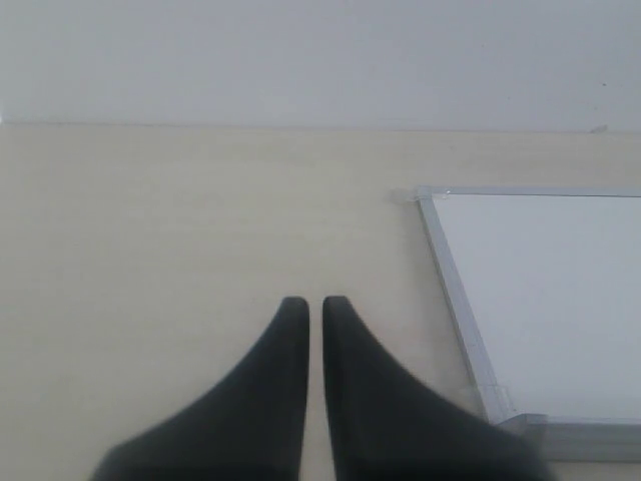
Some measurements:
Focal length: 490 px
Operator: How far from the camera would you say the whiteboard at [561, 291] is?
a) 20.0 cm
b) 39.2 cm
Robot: b)
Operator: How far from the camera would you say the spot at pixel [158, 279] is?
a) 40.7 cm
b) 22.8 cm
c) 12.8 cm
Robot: a)
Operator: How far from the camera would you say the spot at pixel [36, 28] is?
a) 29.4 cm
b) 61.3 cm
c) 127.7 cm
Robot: b)
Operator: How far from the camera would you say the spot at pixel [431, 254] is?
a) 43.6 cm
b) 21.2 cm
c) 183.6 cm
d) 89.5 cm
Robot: a)
